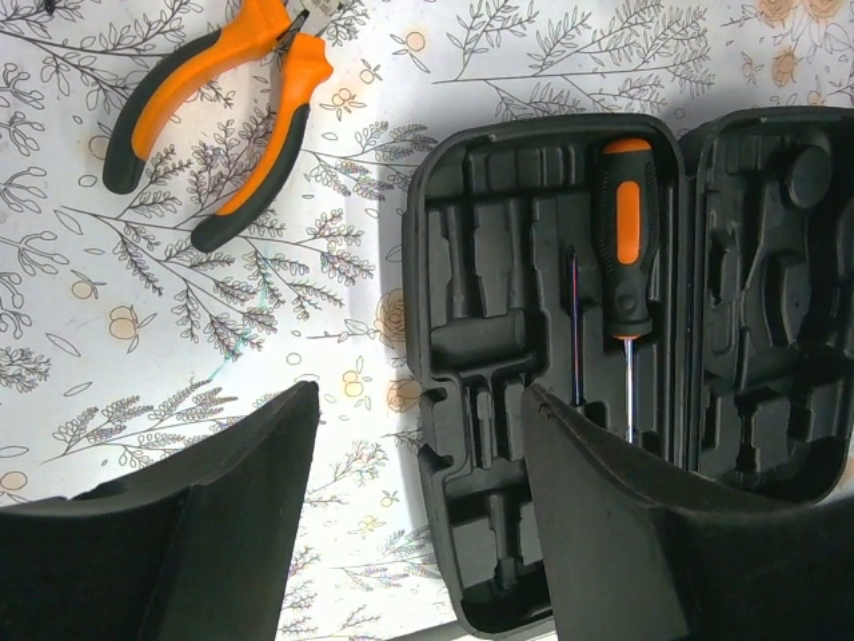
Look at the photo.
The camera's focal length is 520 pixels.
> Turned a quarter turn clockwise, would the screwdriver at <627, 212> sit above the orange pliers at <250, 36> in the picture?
No.
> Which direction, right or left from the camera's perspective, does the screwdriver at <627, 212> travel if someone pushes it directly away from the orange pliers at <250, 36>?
Right.
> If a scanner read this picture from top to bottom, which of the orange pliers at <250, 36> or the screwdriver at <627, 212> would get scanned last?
The screwdriver.
